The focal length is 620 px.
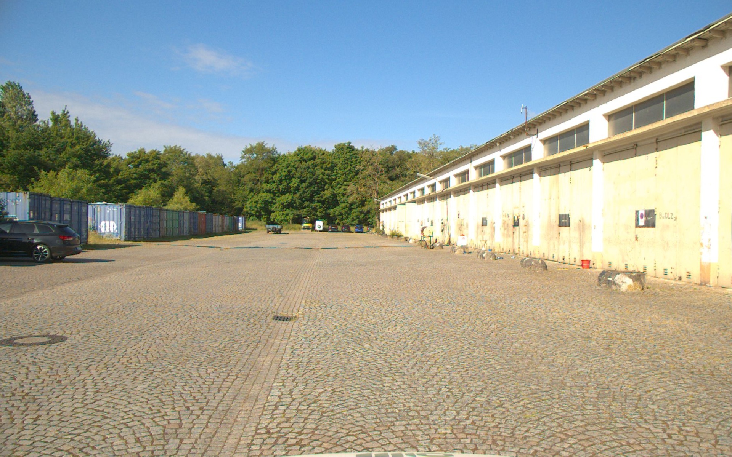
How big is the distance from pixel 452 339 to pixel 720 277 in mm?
9058

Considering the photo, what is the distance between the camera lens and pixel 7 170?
71.4 m

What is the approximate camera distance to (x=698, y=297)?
40.5 feet

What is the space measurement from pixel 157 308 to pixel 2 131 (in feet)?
224

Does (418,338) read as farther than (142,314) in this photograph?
No

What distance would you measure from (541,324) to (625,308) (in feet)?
7.91

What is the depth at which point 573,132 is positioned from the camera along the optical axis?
73.8ft

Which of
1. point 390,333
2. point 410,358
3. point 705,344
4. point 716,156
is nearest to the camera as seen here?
point 410,358

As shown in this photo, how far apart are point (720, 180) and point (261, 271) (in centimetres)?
1300

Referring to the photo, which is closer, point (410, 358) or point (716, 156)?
point (410, 358)

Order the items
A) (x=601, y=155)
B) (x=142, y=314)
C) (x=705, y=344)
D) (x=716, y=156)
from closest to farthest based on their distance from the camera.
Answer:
(x=705, y=344) → (x=142, y=314) → (x=716, y=156) → (x=601, y=155)

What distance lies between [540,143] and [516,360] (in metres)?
20.2

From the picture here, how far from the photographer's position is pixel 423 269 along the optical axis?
2023cm

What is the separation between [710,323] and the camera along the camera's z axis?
29.5 feet

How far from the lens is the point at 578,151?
21717 millimetres

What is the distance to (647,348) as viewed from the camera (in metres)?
7.42

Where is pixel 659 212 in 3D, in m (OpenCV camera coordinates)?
(7.81, -0.31, 16.71)

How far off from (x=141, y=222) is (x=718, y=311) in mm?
44369

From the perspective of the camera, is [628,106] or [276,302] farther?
[628,106]

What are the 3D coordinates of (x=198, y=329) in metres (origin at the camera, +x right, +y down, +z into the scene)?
(-2.52, 1.45, 8.91)

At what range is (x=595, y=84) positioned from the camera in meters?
19.6

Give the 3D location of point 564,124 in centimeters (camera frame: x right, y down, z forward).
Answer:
(721, -359, 2300)

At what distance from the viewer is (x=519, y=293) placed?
13.3 meters
